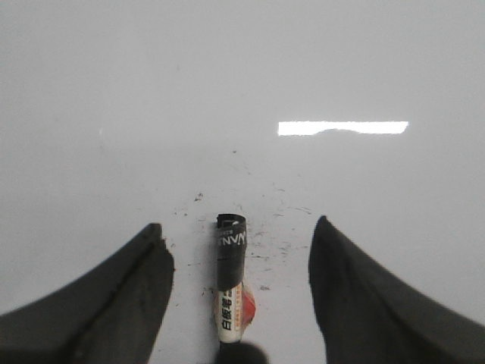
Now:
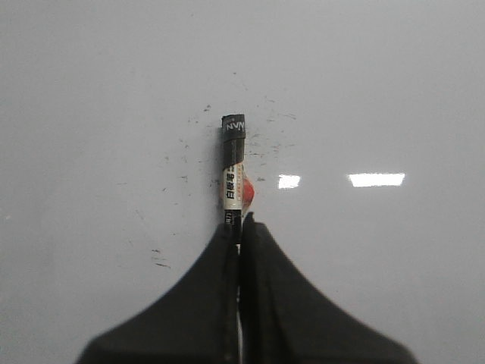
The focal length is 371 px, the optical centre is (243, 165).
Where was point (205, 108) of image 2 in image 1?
[196, 197]
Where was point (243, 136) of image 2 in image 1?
[243, 250]
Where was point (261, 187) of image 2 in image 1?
[264, 298]
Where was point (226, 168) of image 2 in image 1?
[221, 291]
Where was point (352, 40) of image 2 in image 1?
[390, 112]
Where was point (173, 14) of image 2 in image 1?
[153, 68]
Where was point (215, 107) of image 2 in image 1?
[209, 195]
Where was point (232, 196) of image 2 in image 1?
[229, 327]
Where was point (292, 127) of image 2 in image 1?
[306, 224]
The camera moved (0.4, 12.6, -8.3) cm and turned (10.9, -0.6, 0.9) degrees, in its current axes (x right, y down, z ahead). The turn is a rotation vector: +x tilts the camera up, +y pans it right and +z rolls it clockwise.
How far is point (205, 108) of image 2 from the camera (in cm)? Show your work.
In image 1: (196, 197)
Lens distortion: small
With the camera's turn undone = (196, 197) rotated by (-10.9, 0.6, -0.9) degrees = (199, 271)
Shift in y = 271 − 108 = 163 px
Pixels from centre = 271 − 165 = 106 px
Depth = (focal length × move down − pixels from centre × move ahead) / shift = (371 × 12.6 − 106 × (-8.3)) / 163 = (4674.6 − (-879.8)) / 163 = 5554.4 / 163 = 34.1 cm
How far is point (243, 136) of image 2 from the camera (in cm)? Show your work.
In image 1: (243, 250)
Lens distortion: small
With the camera's turn undone = (243, 250) rotated by (-10.9, 0.6, -0.9) degrees = (249, 329)
Shift in y = 329 − 136 = 193 px
Pixels from centre = 329 − 165 = 164 px
Depth = (focal length × move down − pixels from centre × move ahead) / shift = (371 × 12.6 − 164 × (-8.3)) / 193 = (4674.6 − (-1361.2)) / 193 = 6035.8 / 193 = 31.3 cm
